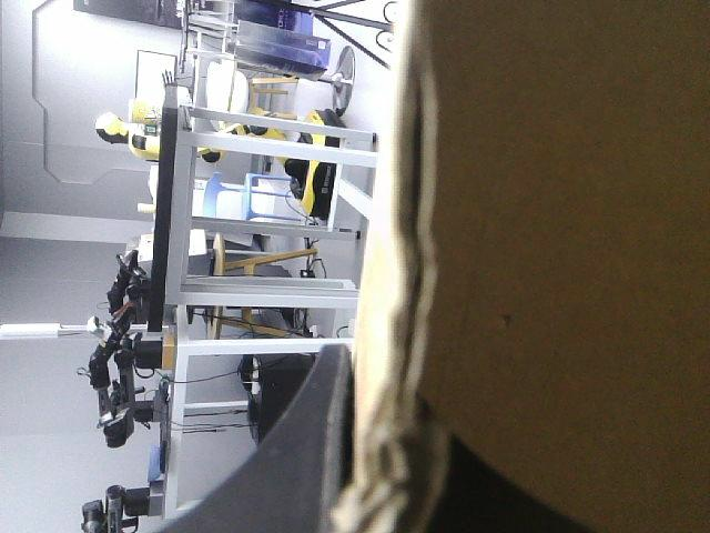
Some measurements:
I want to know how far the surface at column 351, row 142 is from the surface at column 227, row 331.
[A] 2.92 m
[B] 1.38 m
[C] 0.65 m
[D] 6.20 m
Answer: [B]
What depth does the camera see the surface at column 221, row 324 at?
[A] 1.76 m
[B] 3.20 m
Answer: [B]
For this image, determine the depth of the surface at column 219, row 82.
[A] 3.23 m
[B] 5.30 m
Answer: [A]
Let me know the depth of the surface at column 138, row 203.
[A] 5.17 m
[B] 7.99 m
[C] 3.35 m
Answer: [A]
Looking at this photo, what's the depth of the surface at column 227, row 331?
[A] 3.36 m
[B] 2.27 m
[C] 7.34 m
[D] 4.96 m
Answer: [A]
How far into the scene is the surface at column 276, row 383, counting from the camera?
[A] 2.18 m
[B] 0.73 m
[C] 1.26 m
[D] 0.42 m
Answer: [A]
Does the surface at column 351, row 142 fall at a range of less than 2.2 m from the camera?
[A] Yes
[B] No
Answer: [B]
